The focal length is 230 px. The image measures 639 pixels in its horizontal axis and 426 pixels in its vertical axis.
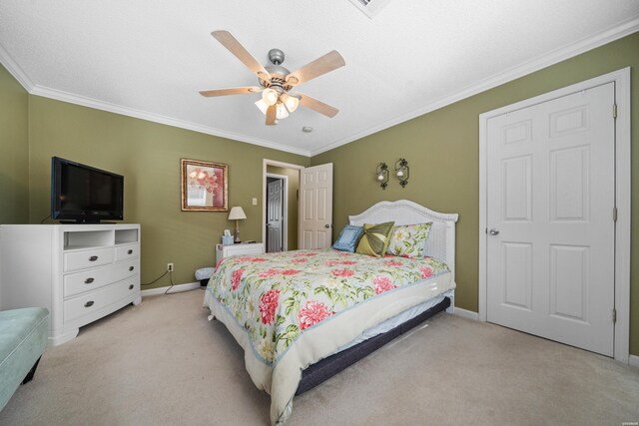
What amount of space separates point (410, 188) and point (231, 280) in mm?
2424

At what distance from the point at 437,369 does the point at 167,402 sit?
172 cm

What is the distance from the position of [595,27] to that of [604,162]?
1.01 metres

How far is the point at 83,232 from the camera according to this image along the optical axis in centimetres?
252

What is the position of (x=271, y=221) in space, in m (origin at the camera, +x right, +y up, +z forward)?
(-1.28, -0.24, 6.16)

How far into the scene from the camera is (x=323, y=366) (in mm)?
1365

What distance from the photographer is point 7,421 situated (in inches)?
46.6

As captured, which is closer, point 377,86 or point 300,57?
point 300,57

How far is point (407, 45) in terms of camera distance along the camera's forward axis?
1.91 m

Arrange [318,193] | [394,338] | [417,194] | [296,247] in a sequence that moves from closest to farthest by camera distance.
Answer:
[394,338] → [417,194] → [318,193] → [296,247]

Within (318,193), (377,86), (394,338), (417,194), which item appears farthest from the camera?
(318,193)

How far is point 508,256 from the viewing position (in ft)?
7.41

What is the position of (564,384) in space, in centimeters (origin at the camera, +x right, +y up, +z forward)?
(155, -108, 147)

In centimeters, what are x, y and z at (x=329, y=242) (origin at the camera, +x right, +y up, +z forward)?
(19, -54, 416)

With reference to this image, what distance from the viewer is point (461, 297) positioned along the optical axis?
2.56 m

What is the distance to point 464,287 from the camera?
2537mm

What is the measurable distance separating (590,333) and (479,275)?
81cm

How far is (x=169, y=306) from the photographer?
276cm

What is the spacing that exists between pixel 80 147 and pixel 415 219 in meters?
4.18

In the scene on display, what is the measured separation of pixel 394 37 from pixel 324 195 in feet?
8.73

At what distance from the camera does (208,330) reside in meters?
2.17

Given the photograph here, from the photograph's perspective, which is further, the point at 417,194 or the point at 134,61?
the point at 417,194

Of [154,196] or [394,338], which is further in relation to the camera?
[154,196]
